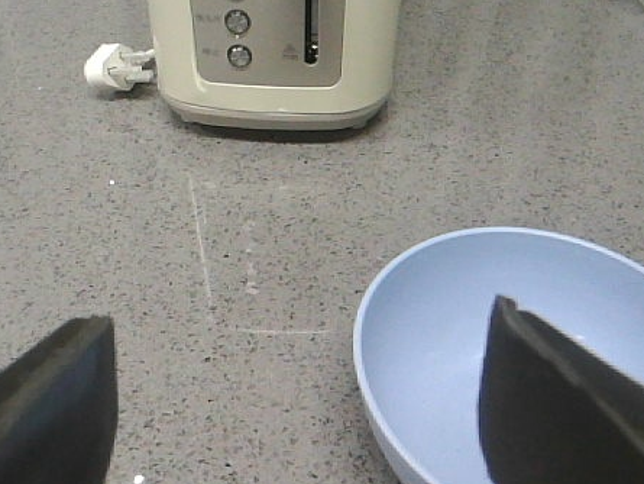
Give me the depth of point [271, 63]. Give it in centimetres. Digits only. 40
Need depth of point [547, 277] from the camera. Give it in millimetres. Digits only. 308
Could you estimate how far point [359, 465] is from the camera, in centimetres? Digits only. 29
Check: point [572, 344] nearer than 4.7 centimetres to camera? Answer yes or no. No
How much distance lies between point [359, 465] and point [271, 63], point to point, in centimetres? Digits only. 22
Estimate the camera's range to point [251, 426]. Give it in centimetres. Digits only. 30
